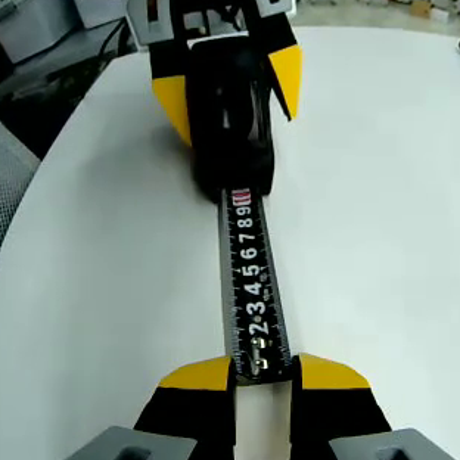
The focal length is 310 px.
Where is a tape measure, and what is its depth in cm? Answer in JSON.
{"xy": [258, 350], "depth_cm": 11.8}
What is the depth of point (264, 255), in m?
0.155
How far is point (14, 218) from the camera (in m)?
0.211
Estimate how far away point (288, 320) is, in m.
0.143
